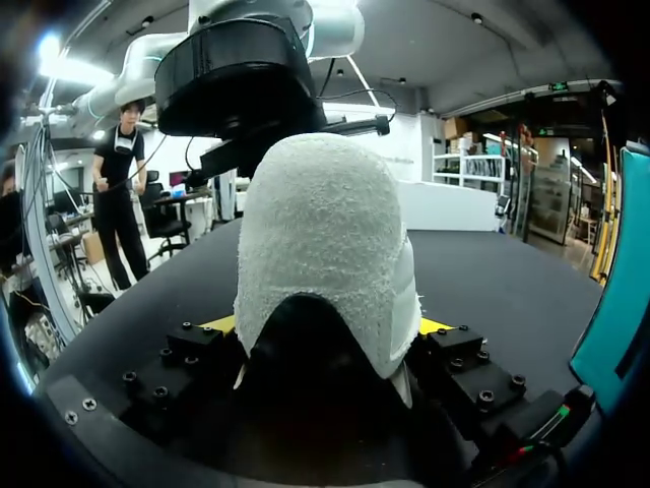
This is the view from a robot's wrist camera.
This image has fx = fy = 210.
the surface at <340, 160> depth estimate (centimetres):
7
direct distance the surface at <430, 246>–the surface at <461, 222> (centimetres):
18
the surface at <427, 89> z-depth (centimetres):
381
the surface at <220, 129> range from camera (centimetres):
10
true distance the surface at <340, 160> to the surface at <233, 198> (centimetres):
222
